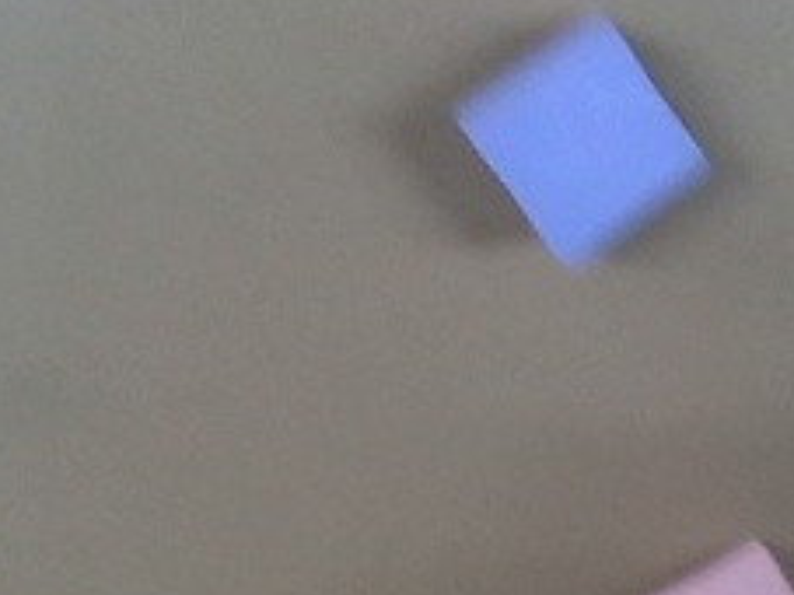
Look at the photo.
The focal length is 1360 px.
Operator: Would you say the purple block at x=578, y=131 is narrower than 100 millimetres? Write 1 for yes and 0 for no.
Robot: 1
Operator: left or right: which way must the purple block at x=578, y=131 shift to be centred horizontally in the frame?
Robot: Left.
